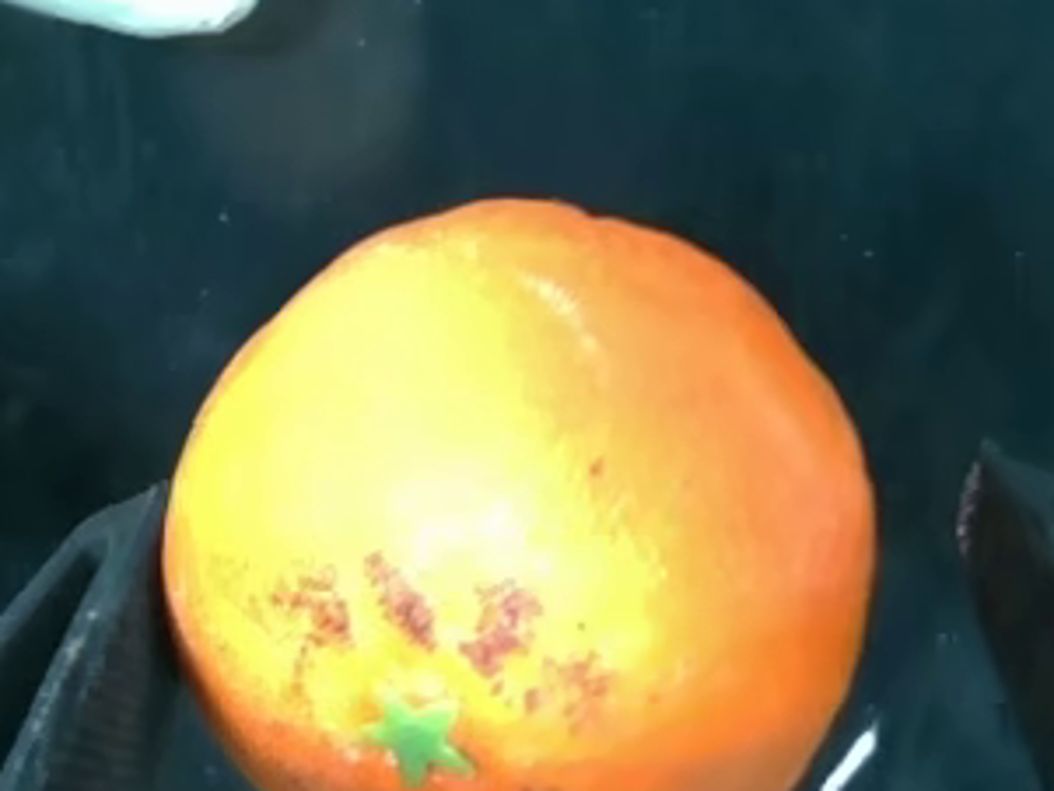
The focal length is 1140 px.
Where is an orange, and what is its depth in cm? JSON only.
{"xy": [523, 526], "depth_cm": 7.7}
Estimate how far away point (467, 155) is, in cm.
15.5
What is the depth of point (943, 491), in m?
0.181
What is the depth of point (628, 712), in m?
0.079
